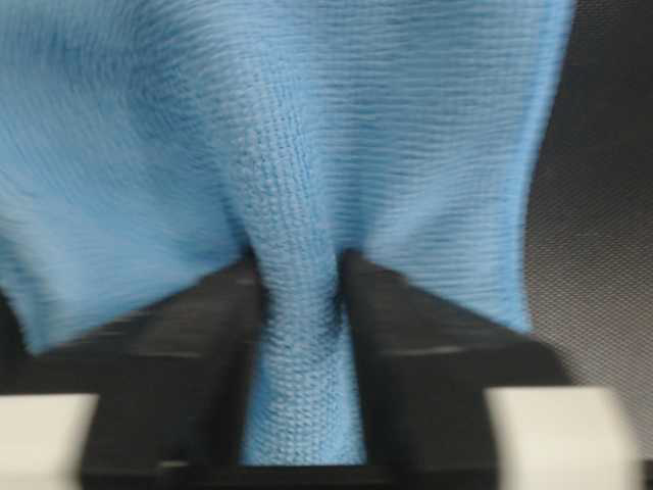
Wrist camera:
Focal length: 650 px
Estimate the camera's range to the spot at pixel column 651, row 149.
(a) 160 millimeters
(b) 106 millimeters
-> a
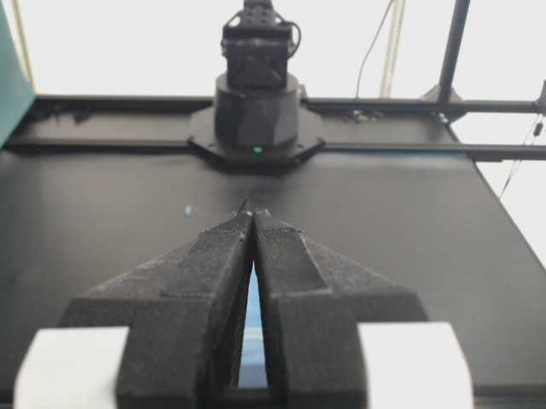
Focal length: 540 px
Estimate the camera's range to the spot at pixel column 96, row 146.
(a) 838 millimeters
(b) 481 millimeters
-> a
